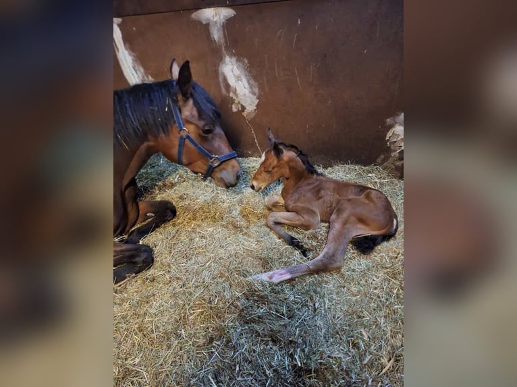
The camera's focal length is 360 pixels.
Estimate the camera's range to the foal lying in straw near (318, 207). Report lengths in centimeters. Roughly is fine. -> The foal lying in straw near (318, 207) is at a depth of 208 cm.
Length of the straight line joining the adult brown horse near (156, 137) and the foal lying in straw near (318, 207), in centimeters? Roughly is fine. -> Measured point to point, the adult brown horse near (156, 137) and the foal lying in straw near (318, 207) are 104 cm apart.
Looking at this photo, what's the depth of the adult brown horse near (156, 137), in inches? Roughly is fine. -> The camera is separated from the adult brown horse near (156, 137) by 83 in.
